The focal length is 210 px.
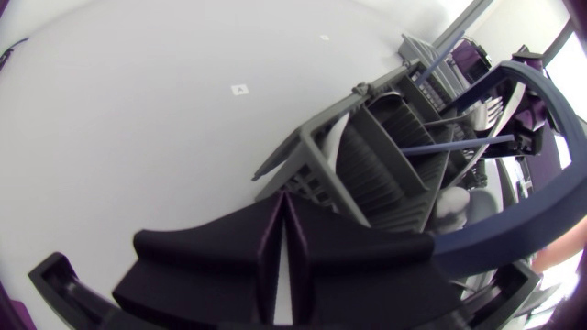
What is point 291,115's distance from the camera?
0.24 metres

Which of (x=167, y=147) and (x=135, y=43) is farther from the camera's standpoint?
(x=135, y=43)

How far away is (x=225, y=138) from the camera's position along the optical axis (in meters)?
0.20

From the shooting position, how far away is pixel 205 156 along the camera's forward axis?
0.608 ft

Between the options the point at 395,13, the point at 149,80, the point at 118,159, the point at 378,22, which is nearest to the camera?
the point at 118,159

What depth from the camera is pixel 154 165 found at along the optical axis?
6.44 inches

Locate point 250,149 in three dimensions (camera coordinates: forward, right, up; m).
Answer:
(0.204, -0.034, 0.000)

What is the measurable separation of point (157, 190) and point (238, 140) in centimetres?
9.2

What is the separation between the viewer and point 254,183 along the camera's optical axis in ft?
0.62

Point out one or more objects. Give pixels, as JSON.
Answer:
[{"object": "basket", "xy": [368, 160]}]

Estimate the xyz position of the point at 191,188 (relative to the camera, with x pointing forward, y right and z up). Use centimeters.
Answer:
(16.8, -8.2, -3.4)

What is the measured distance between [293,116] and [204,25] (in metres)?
0.21

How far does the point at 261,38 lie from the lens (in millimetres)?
291

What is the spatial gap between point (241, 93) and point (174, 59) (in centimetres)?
10.5

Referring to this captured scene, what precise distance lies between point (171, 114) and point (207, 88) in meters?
0.05

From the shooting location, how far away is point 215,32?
26.7 centimetres

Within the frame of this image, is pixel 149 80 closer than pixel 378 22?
Yes

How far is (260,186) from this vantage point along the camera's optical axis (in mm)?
189
